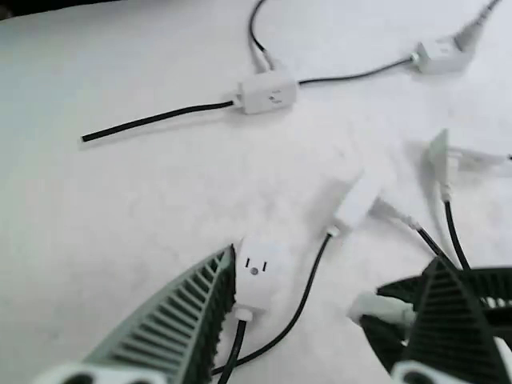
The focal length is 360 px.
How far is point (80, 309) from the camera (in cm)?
24.0
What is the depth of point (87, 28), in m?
0.319
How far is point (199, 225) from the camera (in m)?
0.257
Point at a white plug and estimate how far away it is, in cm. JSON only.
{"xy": [269, 91], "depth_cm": 29.4}
